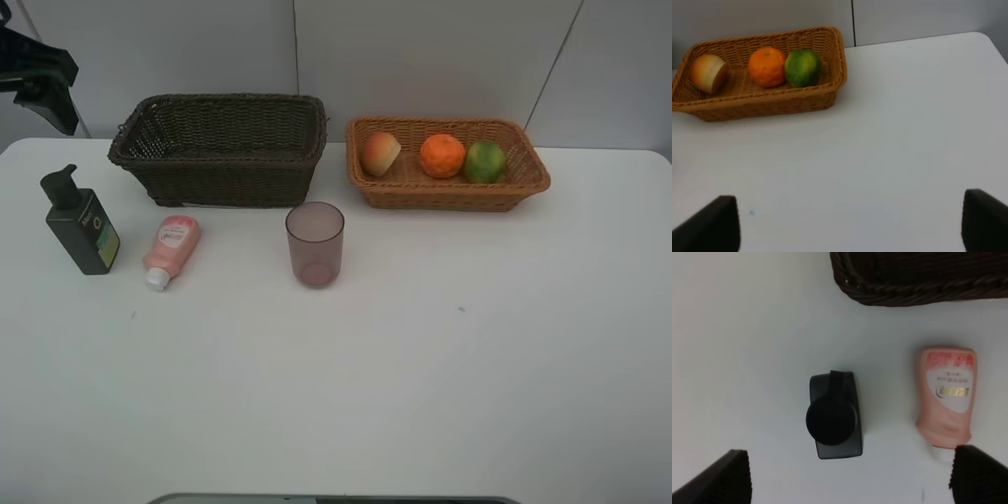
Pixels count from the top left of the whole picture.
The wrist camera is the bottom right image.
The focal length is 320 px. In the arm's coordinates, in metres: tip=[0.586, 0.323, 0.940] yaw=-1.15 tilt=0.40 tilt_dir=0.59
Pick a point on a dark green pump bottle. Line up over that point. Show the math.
Dark green pump bottle: at (834, 416)
Where the gripper would land: (856, 427)
Offset right in the image ≈ -0.014 m
Offset up in the image ≈ 0.006 m
Image right, in the arm's axes = (cos(yaw), sin(yaw)) = (cos(-1.15), sin(-1.15)) = (0.408, -0.913)
Image up, in the arm's axes = (-sin(yaw), cos(yaw)) = (0.913, 0.408)
Move = offset right × image right + offset up × image up = -0.014 × (0.408, -0.913) + 0.006 × (0.913, 0.408) = (0.000, 0.015) m
Target = tip + move = (0.586, 0.323) + (0.000, 0.015) = (0.586, 0.338) m
Distance to move = √(0.000² + 0.015²) = 0.015 m
Lined up already (within 0.02 m)? 0.015 < 0.02, so yes
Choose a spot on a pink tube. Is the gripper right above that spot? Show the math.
Pink tube: at (946, 394)
Where the gripper would land: (856, 427)
Offset right in the image ≈ 0.080 m
Offset up in the image ≈ 0.014 m
Image right, in the arm's axes = (cos(yaw), sin(yaw)) = (cos(-1.15), sin(-1.15)) = (0.408, -0.913)
Image up, in the arm's axes = (-sin(yaw), cos(yaw)) = (0.913, 0.408)
Move = offset right × image right + offset up × image up = 0.080 × (0.408, -0.913) + 0.014 × (0.913, 0.408) = (0.045, -0.067) m
Target = tip + move = (0.586, 0.323) + (0.045, -0.067) = (0.631, 0.256) m
Distance to move = √(0.045² + (-0.067)²) = 0.081 m
Lined up (within 0.02 m)? 0.081 ≥ 0.02, so no
